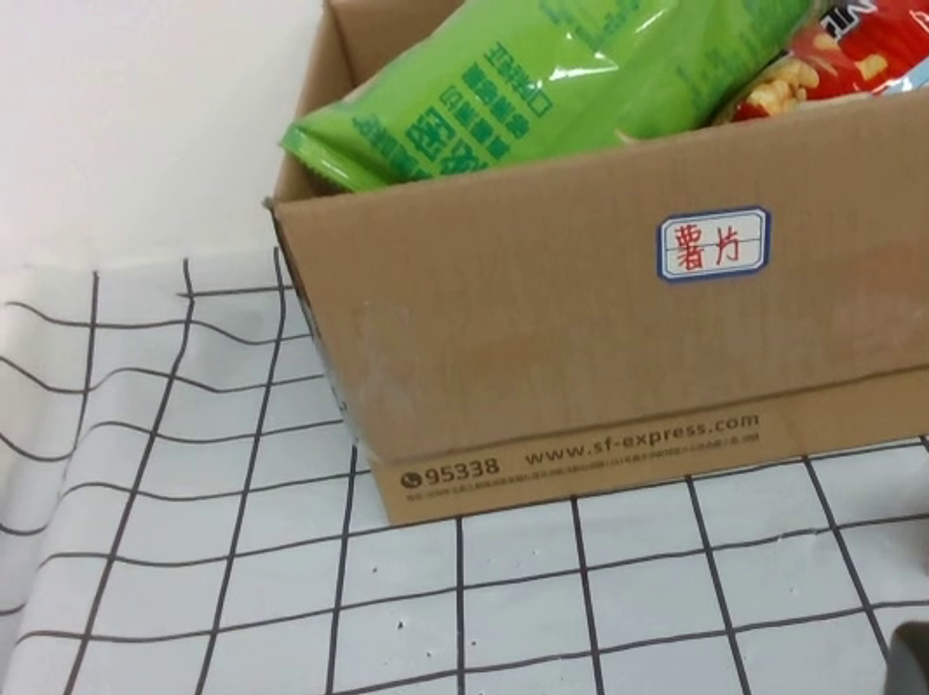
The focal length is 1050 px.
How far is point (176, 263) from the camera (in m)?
0.591
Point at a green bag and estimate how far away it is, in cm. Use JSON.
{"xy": [516, 79], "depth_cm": 34.8}
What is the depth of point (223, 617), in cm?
41.5
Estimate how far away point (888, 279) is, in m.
0.374
